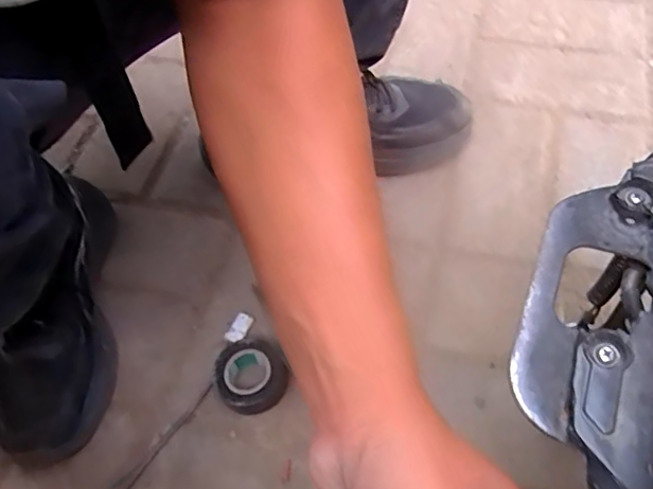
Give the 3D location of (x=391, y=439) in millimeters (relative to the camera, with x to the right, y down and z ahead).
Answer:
(25, 75, 229)

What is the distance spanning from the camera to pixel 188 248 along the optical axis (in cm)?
60.0

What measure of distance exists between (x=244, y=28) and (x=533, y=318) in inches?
7.66

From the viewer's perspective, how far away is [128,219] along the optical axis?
62.5 centimetres

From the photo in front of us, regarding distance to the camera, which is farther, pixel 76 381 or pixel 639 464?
pixel 76 381

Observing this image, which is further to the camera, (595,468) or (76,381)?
(76,381)

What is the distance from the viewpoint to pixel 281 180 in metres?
0.276

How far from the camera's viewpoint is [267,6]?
0.961 feet

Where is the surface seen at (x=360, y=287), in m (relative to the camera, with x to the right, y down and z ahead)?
(0.015, 0.019, 0.260)

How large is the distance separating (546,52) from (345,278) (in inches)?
21.53

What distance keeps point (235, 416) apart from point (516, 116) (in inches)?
16.69

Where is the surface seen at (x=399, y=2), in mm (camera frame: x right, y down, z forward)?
(59, -197, 484)

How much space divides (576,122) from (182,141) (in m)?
0.427

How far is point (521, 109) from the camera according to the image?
64.7cm

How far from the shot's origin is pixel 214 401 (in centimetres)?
51.6

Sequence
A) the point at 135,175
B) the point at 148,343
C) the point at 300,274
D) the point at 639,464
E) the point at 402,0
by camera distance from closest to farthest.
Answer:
the point at 639,464 → the point at 300,274 → the point at 402,0 → the point at 148,343 → the point at 135,175

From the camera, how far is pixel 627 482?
0.708 feet

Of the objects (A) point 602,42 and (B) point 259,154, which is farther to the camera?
(A) point 602,42

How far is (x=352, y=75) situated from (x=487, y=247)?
31.9 cm

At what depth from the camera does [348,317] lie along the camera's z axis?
25.7 centimetres

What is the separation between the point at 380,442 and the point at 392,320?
0.178 feet

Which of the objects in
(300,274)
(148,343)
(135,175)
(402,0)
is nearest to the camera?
(300,274)

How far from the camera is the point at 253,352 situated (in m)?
0.510
